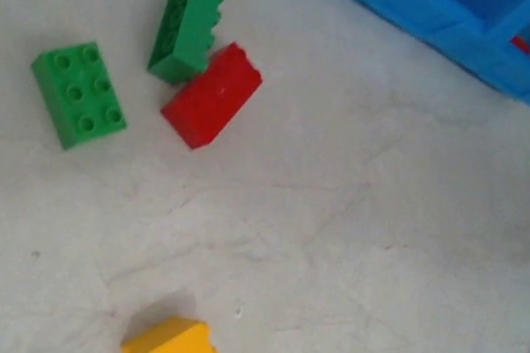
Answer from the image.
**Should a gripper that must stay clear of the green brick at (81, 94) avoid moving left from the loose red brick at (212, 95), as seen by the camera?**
yes

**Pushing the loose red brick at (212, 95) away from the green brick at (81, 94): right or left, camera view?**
right

